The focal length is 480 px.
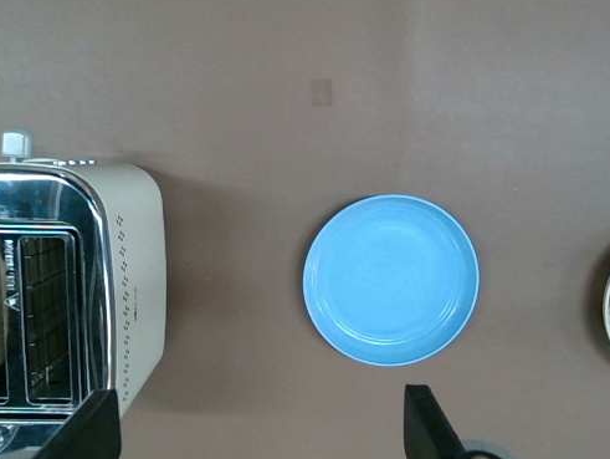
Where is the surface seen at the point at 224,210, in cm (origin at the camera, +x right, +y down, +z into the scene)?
(-9.3, -2.2, 55.1)

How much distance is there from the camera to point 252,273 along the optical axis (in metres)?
0.563

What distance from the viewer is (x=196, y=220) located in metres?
0.552

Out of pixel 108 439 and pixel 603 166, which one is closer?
pixel 108 439

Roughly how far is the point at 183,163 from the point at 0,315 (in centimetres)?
23.7

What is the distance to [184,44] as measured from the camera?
0.522 m

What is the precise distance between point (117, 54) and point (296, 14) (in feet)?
0.665

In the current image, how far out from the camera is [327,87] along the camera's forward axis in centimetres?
53.3

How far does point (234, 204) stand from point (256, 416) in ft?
0.852

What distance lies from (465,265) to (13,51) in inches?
22.08

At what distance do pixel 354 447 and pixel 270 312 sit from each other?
0.200m

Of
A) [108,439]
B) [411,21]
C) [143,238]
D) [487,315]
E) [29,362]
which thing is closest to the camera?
[108,439]

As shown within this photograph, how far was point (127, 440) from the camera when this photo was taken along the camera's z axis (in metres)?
0.592

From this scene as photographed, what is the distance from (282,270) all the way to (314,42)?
0.259m

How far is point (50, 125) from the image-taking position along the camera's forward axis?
0.531 metres

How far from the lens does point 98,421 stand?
0.135 m

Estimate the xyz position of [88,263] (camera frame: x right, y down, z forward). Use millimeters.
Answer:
(-171, 26, 376)

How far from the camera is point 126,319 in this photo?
414 mm

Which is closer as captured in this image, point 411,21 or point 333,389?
point 411,21

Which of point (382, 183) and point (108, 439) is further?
point (382, 183)

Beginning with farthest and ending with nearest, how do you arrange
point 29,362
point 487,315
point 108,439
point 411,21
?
point 487,315, point 411,21, point 29,362, point 108,439

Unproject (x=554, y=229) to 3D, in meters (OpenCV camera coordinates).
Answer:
(0.291, 0.000, 0.564)

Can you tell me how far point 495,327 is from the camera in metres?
0.581
